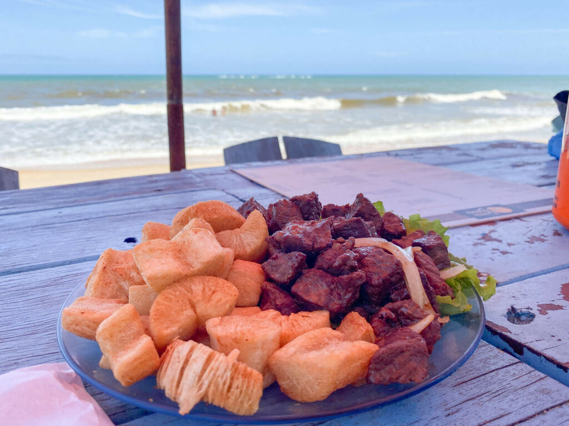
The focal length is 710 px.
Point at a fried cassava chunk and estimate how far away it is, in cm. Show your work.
Pixel: (320, 364)
Opposite edges: (275, 375), (377, 349)
Apparent size = sqrt((377 - 275)^2 + (375 - 349)^2) = 105 px
Actual size: about 5.7 cm
Distance from the camera = focal length * actual size / apparent size = 710 * 5.7 / 105 = 38.5 cm
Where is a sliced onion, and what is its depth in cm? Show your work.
Pixel: (407, 269)
Opposite edges: (377, 238), (433, 313)
Apparent size = sqrt((433 - 377)^2 + (313 - 238)^2) = 94 px
Actual size: about 5.9 cm
Distance from the camera = focal length * actual size / apparent size = 710 * 5.9 / 94 = 44.6 cm
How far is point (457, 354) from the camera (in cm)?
40.4
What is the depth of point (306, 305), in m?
0.433
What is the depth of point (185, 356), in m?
0.383
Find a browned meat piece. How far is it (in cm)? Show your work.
Pixel: (328, 290)
Opposite edges: (290, 290), (359, 290)
Apparent size = 359 - 290 = 69 px
Actual size: about 4.1 cm
Distance from the camera = focal length * actual size / apparent size = 710 * 4.1 / 69 = 42.2 cm
